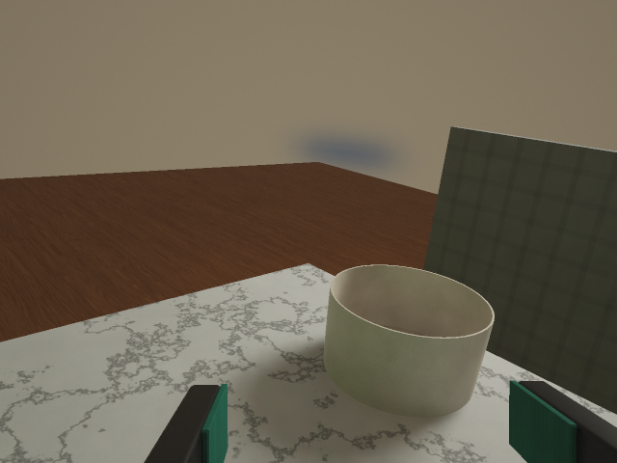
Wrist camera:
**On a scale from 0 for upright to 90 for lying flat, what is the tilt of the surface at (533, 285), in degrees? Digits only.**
0

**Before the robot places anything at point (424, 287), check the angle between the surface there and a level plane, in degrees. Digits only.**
89

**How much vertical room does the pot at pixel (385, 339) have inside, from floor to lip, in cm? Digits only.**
5

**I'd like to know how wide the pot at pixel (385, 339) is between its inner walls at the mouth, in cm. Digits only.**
10

